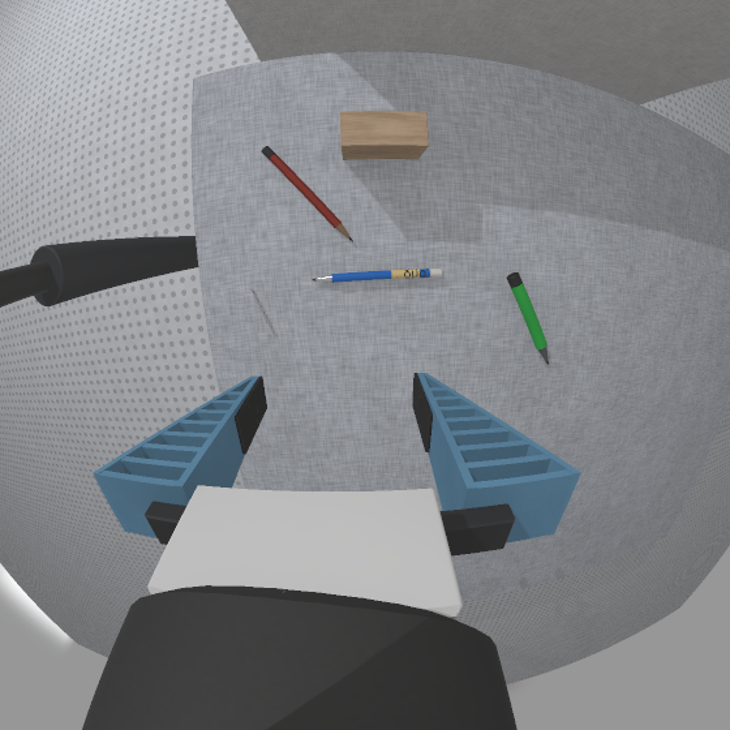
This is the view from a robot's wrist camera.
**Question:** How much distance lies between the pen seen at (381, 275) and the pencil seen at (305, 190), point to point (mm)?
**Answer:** It comes to 123 millimeters.

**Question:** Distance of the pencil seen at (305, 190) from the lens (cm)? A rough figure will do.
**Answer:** The pencil seen at (305, 190) sits about 32 centimeters away.

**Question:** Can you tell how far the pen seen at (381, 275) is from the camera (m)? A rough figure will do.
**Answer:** Close to 0.36 meters.

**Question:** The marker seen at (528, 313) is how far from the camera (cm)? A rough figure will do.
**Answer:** The marker seen at (528, 313) sits about 37 centimeters away.

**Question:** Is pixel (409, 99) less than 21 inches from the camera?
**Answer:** yes

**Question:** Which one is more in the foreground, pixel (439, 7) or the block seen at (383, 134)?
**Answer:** Pretty sure it's the block seen at (383, 134).

